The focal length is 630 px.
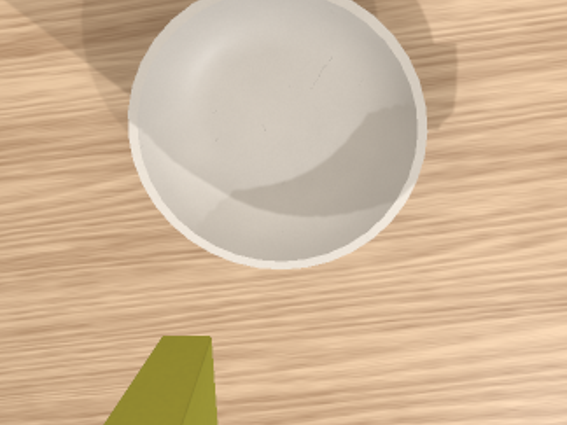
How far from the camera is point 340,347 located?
0.246 meters

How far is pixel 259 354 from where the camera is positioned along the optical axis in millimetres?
250

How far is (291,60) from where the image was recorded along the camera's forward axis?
201 millimetres

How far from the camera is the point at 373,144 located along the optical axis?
20.8cm

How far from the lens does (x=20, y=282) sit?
0.245 metres

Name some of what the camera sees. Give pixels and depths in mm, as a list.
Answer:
- bowl [277, 125]: 210 mm

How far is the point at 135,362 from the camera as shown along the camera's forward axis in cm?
25.5
